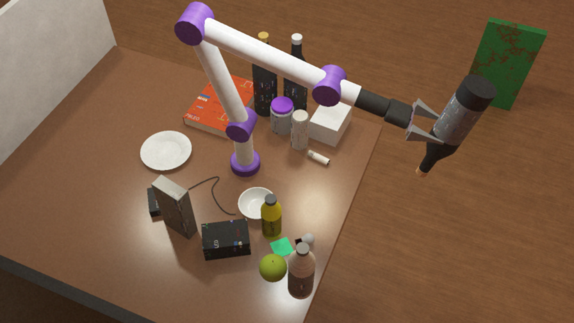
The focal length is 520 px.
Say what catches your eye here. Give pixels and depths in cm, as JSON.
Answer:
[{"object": "bottle", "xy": [301, 272], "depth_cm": 120.3}, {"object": "can", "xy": [299, 129], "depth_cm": 153.7}, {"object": "bowl", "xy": [252, 202], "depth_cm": 149.5}]

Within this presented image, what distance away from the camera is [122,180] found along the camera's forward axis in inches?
60.80

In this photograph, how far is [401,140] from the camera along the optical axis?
8.710 ft

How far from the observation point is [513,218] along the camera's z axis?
2371mm

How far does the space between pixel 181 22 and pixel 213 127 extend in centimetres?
51.4

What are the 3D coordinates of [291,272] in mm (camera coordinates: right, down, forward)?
(10, 259, 1225)

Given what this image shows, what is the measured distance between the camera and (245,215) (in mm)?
1437

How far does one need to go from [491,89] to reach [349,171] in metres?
0.543

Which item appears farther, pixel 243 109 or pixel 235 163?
pixel 235 163

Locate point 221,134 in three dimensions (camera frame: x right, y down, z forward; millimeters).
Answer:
(-204, -85, 1640)

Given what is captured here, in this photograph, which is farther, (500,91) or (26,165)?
(500,91)

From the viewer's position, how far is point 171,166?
1.560m

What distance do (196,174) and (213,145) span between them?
0.397ft

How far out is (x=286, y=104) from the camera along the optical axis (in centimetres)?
158.7

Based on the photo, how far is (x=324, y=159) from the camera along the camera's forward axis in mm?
1571

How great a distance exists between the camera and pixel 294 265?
3.947ft

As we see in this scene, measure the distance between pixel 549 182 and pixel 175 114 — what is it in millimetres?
1819

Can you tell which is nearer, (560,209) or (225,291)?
(225,291)
